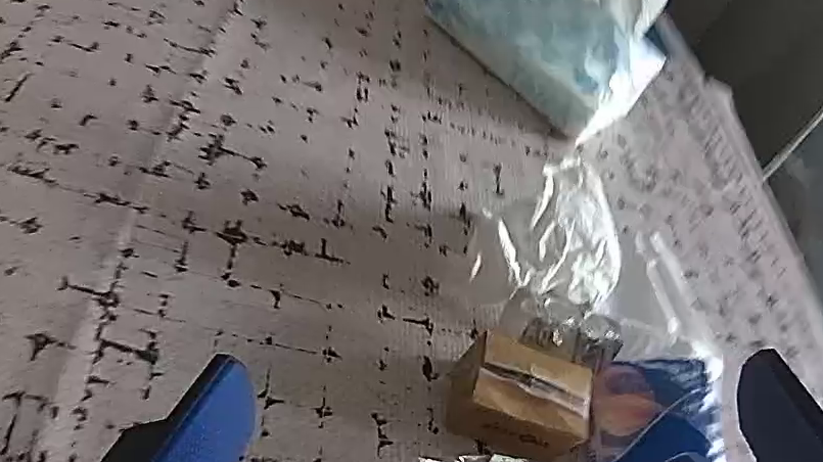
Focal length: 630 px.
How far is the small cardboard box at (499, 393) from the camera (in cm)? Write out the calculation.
True span ≈ 5.3 cm
Endpoints: (452, 375), (587, 427)
Span in pixels = √((587 − 452)² + (427 − 375)²) = 145 px
Depth = focal length × true span / span in pixels = 630 × 5.3 / 145 = 23.0 cm
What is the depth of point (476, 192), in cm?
32.0
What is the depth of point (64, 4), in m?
0.272
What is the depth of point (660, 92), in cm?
52.0
